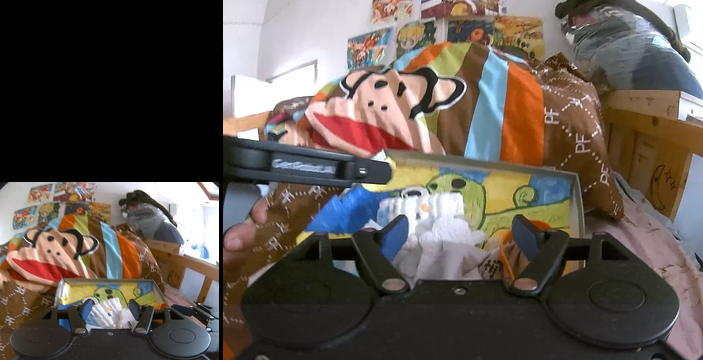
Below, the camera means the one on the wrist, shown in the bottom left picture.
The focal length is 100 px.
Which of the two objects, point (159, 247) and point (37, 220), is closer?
point (159, 247)

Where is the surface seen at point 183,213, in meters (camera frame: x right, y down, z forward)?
(1.320, -1.115, 1.240)

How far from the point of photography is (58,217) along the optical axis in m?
0.53

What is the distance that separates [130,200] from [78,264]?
0.98 metres

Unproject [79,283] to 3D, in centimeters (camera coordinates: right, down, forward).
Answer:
(-10.7, 3.0, 34.2)

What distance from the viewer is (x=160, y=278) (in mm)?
412

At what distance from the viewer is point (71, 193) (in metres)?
0.82

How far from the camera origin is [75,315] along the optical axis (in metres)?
0.08

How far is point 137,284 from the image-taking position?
1.284 ft

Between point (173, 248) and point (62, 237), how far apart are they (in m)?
0.66

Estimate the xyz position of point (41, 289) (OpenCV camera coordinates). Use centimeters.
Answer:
(-23.5, 4.7, 28.5)

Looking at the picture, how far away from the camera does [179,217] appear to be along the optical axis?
1249 millimetres

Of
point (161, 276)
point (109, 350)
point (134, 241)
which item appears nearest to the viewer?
point (109, 350)

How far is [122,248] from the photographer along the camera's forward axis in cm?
41.9

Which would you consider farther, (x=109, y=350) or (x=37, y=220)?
(x=37, y=220)

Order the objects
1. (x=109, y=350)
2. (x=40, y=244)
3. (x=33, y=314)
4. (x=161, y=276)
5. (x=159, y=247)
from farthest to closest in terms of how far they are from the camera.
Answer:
(x=159, y=247) → (x=161, y=276) → (x=40, y=244) → (x=33, y=314) → (x=109, y=350)

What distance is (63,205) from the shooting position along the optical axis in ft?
2.80

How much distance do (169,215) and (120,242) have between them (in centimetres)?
89.4

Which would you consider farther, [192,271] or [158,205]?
[158,205]

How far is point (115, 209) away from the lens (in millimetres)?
1054

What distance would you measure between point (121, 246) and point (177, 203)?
1.96m

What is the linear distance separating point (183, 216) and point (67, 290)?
2.09m

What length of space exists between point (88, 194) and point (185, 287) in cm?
129.4
